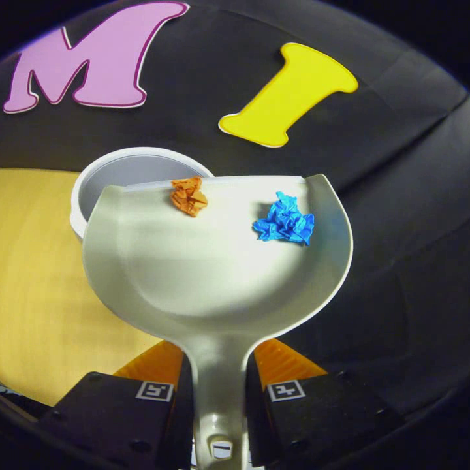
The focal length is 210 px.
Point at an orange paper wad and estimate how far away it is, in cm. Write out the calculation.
Position in the image: (188, 194)
Edges: (171, 202), (202, 193)
Size in the image = √((202 − 171)² + (202 − 193)²) = 32 px
Physical size ≈ 2.9 cm
Distance = focal length × physical size / size in the image = 210 × 2.9 / 32 = 19.0 cm
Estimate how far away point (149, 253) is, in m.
0.169
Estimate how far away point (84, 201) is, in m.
0.237
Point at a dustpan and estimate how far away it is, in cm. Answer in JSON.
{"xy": [204, 267], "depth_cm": 16.5}
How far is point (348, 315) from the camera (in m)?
0.522
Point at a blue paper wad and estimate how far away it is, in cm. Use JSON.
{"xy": [284, 220], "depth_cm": 16.7}
